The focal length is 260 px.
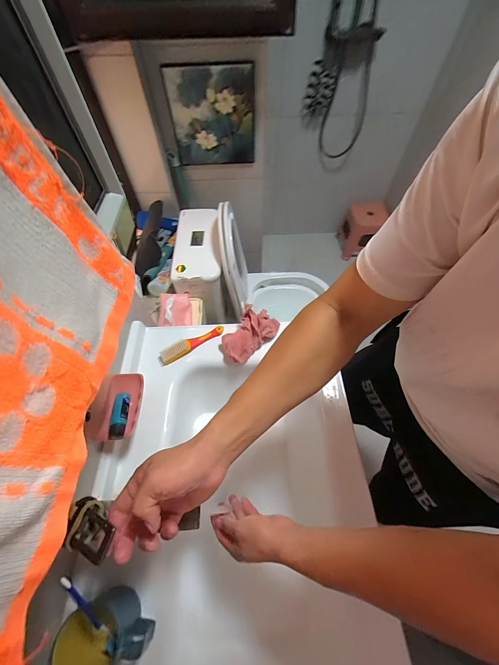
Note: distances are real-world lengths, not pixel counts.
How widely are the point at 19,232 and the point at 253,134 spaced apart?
123.2 centimetres

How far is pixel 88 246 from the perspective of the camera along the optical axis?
0.272 metres

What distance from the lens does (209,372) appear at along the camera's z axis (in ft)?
2.176

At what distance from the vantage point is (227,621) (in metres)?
0.543

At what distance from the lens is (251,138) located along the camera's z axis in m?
1.142

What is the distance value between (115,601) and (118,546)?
21.0cm

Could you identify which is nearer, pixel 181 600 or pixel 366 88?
pixel 181 600

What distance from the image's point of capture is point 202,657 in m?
0.510

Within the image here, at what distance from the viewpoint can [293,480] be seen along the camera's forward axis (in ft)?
1.917

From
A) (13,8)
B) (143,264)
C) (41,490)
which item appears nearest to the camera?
(41,490)

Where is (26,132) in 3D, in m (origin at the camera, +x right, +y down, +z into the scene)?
(-0.169, -0.152, 0.200)

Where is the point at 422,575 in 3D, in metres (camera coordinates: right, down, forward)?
(0.171, 0.240, 0.261)

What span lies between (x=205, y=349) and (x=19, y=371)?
1.555ft

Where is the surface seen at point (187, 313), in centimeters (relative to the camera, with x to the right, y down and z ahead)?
(-20.0, -6.0, 84.7)

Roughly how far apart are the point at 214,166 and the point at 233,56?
0.339 m

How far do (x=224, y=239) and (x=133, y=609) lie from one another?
3.170 ft

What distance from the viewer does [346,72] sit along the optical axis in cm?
145.4

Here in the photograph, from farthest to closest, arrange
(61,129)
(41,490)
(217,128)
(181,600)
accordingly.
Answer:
(217,128) → (181,600) → (61,129) → (41,490)

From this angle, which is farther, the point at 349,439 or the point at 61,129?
the point at 349,439

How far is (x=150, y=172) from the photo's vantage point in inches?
40.83

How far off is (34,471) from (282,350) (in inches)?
10.52

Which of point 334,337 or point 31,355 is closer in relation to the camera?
point 31,355

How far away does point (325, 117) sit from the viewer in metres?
1.628
